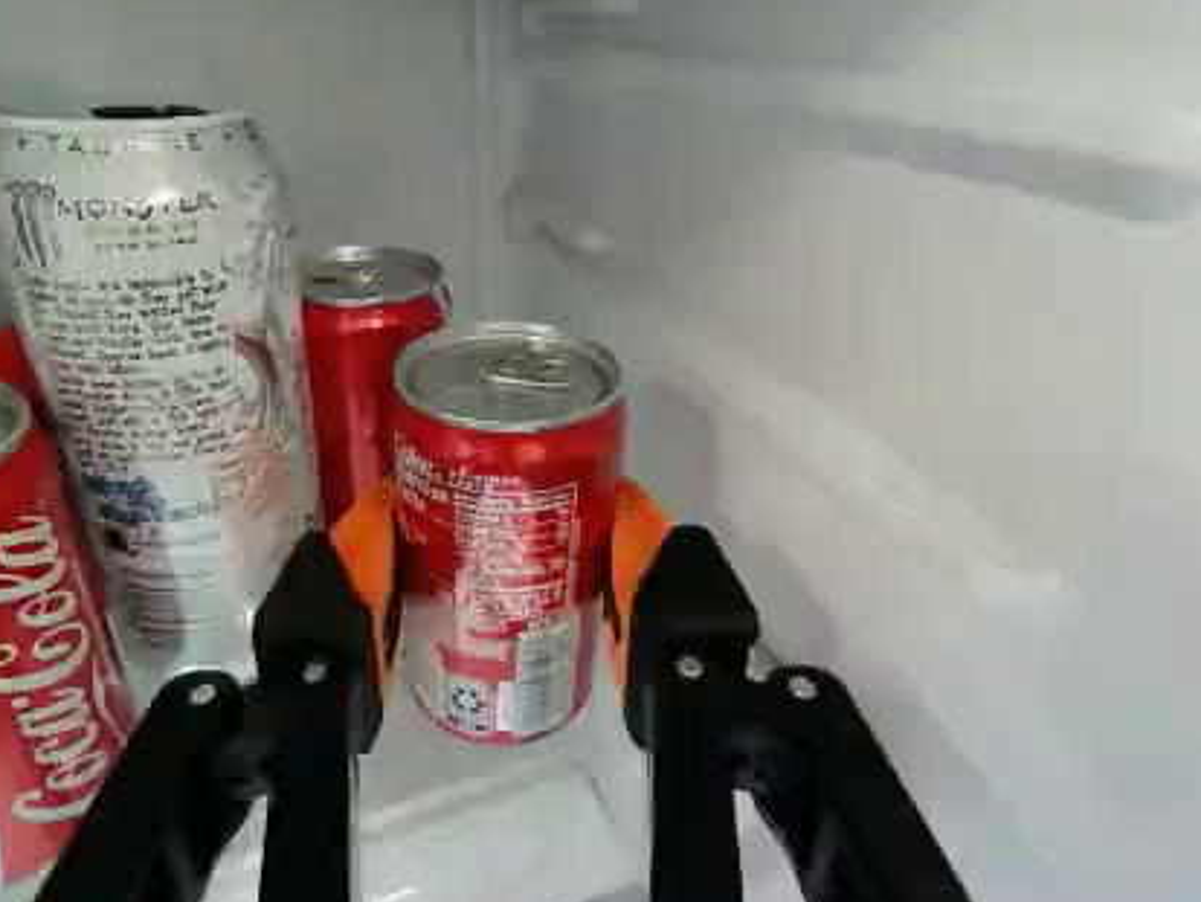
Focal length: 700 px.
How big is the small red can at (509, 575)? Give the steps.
Actual size ≈ 10.9 cm
Edge pixels: (509, 323), (509, 743)
Apparent size = 743 − 323 = 420 px
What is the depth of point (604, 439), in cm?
15.2
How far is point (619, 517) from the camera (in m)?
0.171
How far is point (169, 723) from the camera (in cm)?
11.6
